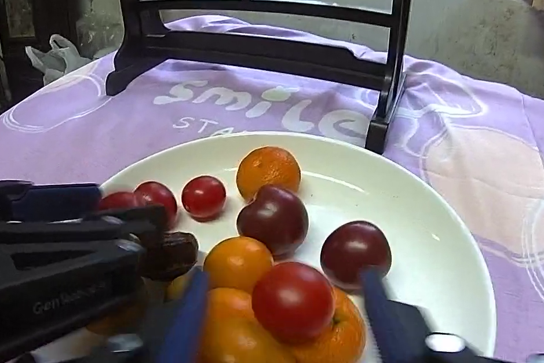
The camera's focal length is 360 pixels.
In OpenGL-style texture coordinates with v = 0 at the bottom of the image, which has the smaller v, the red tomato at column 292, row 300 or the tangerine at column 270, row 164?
The red tomato.
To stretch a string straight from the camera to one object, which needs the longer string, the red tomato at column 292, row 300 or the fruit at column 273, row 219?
The fruit.
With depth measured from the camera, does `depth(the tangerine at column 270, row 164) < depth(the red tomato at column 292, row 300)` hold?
No.
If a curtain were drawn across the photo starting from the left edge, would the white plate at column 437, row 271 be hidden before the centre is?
No.
